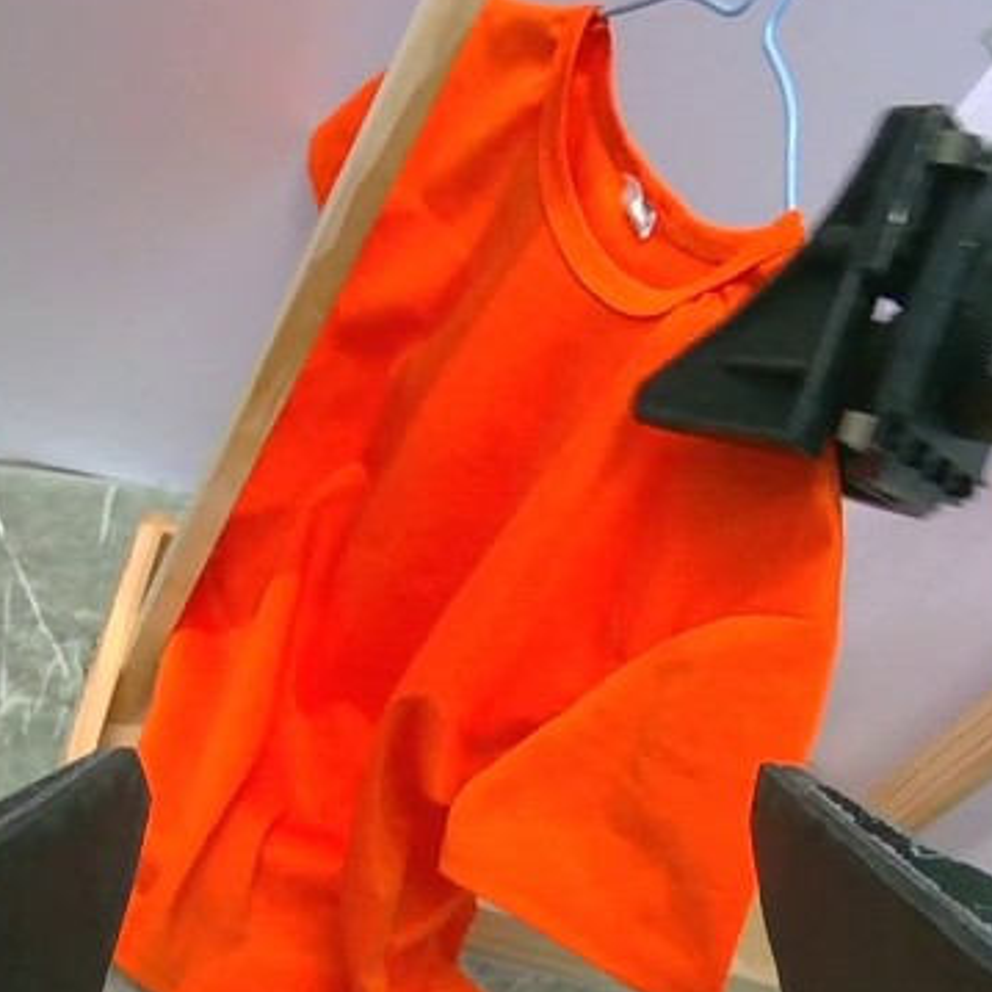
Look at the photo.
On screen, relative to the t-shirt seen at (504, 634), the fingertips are lower.
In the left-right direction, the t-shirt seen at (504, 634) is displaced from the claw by 0.009 m to the right.
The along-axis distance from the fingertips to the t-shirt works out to 0.194 m.
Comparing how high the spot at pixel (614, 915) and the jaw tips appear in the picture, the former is lower.
